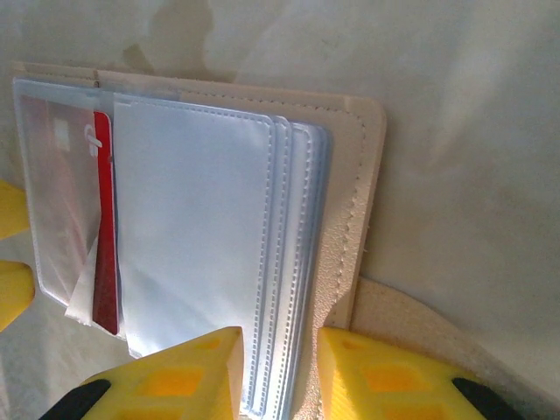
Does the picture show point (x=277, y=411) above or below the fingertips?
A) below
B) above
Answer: A
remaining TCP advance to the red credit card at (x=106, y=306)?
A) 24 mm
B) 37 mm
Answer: B
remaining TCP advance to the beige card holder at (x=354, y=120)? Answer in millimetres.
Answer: 10 mm
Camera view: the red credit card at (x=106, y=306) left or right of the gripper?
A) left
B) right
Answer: A
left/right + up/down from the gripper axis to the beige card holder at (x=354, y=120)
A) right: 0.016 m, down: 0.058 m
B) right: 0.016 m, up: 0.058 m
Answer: B
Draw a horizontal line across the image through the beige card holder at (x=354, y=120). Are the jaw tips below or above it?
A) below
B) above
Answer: A
